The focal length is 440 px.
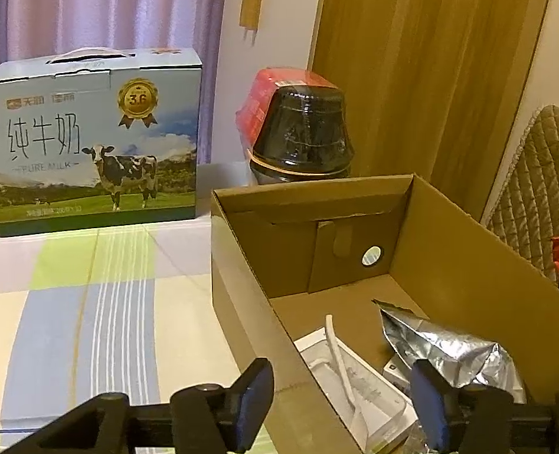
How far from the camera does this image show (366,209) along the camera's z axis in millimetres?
431

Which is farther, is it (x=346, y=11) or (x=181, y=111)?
(x=346, y=11)

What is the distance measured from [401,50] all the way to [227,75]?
660 millimetres

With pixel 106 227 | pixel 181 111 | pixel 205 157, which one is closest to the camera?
pixel 181 111

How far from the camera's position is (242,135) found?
0.586 metres

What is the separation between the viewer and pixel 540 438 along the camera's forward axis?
7.9 cm

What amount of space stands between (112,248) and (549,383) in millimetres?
478

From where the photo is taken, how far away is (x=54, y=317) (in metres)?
0.397

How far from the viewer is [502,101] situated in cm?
83.8

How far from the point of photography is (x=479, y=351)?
0.305m

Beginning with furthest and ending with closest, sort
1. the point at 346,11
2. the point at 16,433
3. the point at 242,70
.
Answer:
the point at 242,70, the point at 346,11, the point at 16,433

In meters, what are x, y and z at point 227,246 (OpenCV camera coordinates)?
(-0.039, 0.014, 0.330)

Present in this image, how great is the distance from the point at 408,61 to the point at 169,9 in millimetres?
872

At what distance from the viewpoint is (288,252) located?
1.394 ft

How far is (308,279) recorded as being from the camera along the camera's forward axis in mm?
452

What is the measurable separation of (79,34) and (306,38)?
0.921 meters

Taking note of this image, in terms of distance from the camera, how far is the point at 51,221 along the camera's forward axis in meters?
0.507

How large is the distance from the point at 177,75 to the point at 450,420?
46.0 cm

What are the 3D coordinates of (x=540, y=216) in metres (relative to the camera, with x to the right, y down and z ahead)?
(0.505, -0.028, 0.752)

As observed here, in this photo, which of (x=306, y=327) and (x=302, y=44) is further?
(x=302, y=44)

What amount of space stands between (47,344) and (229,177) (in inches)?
15.29

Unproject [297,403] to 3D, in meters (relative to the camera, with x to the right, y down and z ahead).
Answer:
(0.008, 0.097, 0.230)

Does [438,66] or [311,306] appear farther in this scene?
[438,66]
